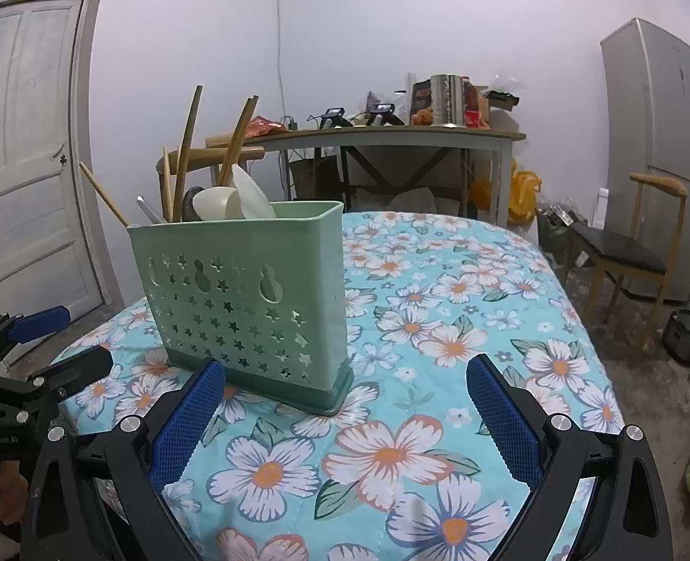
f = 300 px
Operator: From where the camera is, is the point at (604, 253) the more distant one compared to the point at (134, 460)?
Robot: Yes.
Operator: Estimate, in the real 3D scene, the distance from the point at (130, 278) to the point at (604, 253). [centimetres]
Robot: Around 206.5 cm.
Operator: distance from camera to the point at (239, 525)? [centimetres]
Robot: Around 12.0 cm.
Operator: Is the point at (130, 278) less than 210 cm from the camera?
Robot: Yes.
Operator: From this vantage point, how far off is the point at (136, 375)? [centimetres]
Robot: Around 23.1 cm.
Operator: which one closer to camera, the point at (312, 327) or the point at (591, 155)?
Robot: The point at (312, 327).
